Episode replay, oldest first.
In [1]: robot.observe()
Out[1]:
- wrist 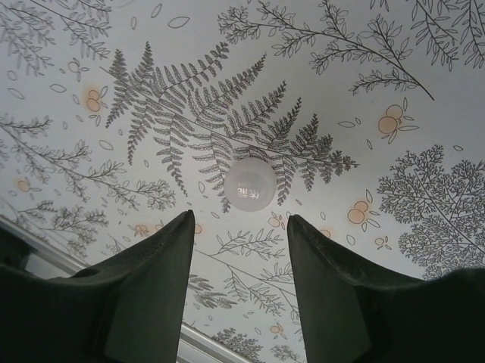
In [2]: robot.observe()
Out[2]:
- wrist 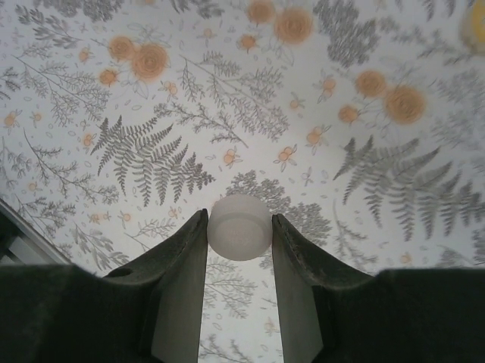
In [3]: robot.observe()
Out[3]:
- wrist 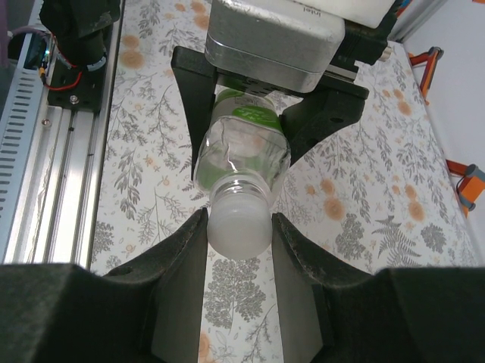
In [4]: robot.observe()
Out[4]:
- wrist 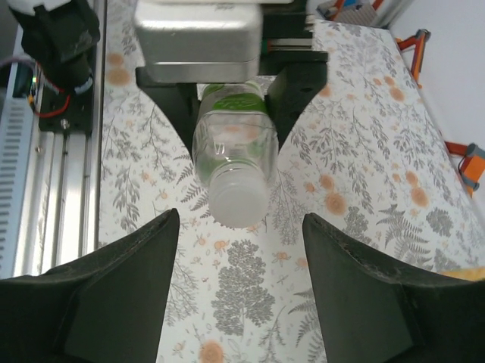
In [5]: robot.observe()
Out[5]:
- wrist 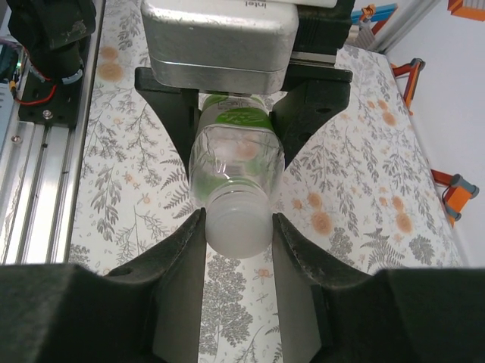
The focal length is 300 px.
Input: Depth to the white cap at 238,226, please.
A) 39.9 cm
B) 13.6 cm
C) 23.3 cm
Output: B
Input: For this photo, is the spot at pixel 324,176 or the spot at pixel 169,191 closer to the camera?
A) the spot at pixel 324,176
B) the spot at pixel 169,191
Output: B
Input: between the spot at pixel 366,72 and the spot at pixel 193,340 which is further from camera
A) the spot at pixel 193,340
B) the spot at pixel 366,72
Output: B
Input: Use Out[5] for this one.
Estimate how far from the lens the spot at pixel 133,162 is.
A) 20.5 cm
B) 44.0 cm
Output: B
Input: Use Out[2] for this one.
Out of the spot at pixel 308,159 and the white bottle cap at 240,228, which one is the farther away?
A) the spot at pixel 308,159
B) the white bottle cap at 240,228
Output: A
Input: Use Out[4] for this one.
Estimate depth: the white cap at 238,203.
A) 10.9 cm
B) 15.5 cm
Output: B
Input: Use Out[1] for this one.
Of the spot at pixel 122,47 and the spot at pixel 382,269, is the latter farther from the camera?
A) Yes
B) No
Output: B
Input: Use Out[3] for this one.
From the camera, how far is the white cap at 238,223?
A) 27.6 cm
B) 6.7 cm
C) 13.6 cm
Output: C
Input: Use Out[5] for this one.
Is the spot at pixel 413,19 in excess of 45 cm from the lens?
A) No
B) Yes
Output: B
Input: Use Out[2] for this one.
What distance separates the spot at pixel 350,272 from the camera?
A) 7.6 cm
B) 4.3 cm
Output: A
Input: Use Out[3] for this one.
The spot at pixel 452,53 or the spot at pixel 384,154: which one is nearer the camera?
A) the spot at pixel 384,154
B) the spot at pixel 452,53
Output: A
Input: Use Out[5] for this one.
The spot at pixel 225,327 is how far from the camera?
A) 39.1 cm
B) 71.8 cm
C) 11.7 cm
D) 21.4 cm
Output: A
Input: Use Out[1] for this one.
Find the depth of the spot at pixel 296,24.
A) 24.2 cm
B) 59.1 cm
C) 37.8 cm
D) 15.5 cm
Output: D
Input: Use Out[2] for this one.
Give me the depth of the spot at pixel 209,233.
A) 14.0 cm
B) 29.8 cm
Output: A
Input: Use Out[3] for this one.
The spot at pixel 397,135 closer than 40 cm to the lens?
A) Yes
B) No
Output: B
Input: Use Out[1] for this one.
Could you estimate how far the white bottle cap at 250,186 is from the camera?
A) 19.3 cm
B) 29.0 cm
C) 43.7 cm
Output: A
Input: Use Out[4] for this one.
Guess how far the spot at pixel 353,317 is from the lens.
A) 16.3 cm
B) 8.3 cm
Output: B
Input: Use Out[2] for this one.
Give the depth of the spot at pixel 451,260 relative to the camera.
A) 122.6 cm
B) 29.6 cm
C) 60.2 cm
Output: B
